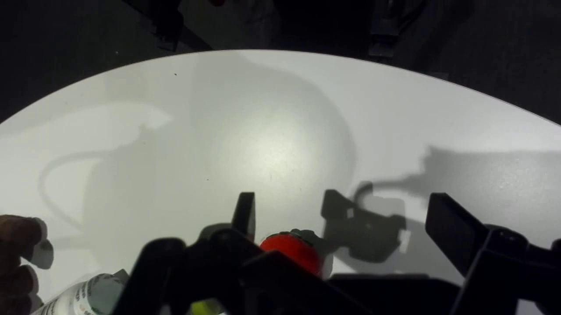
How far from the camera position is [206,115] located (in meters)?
0.272

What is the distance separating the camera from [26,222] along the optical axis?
30.4 centimetres

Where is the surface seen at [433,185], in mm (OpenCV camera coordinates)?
(106, 19, 225)

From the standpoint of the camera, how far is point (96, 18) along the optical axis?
4.009 feet

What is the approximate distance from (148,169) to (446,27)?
39.14 inches

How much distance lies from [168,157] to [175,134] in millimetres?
21

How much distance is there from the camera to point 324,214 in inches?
9.64

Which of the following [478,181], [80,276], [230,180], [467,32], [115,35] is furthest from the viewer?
[115,35]

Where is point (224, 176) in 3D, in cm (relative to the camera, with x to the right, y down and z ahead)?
(-4.8, 1.4, 26.7)

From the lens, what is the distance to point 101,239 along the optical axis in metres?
0.296

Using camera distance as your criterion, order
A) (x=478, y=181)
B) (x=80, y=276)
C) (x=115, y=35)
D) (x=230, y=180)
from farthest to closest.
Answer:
(x=115, y=35)
(x=80, y=276)
(x=230, y=180)
(x=478, y=181)

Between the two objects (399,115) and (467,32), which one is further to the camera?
(467,32)

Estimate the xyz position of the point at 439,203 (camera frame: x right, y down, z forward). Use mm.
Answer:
(72, 20, 147)

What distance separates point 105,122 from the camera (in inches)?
11.69

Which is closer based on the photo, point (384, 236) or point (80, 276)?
point (384, 236)

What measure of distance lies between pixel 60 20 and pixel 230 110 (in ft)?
4.551

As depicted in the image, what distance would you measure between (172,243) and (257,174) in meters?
0.154

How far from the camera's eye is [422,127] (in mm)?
227

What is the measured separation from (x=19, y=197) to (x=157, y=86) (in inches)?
7.36

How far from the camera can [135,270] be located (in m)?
0.096

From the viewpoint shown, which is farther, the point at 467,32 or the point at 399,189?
the point at 467,32

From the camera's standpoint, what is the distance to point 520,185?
0.211 metres

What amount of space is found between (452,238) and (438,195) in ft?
0.073
